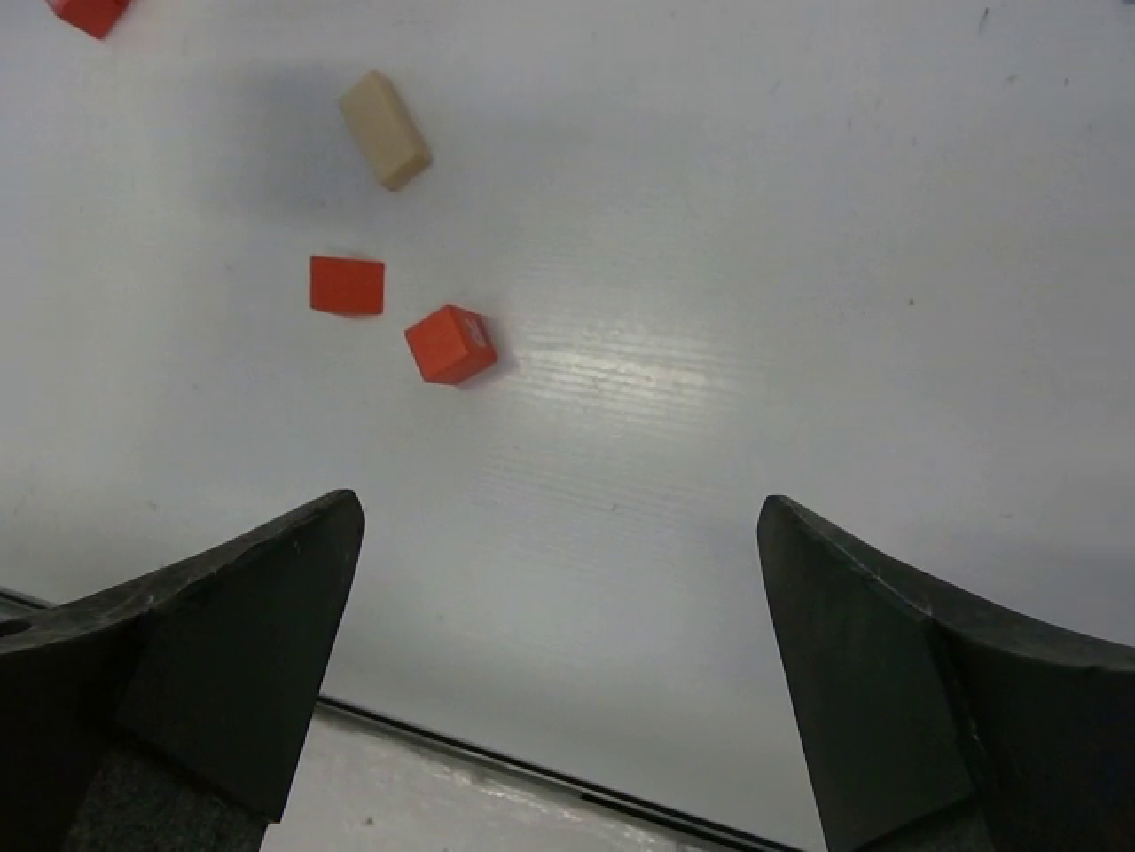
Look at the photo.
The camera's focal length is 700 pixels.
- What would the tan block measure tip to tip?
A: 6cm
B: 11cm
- A
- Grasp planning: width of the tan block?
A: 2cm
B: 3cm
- B
